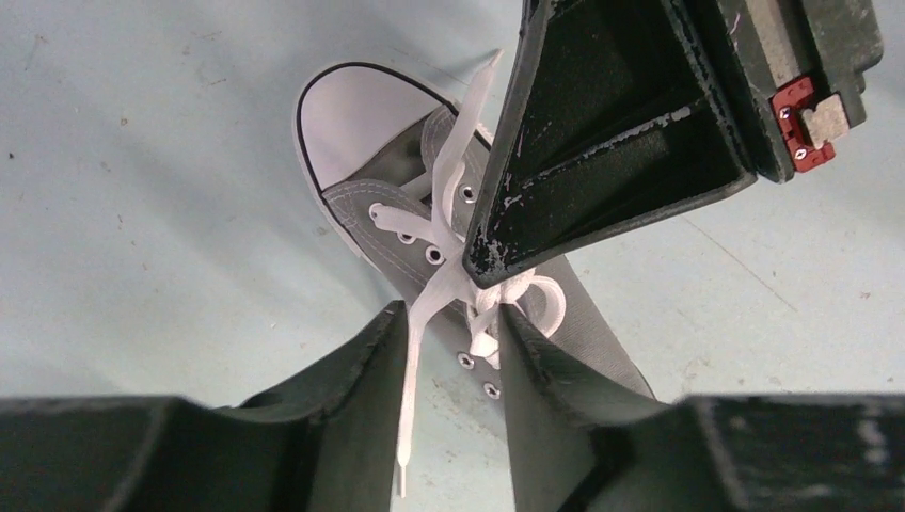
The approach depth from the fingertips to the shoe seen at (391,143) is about 9.4 cm.
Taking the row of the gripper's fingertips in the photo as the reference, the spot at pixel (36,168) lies above it.
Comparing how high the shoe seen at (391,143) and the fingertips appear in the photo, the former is higher.
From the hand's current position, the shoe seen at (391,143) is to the left.
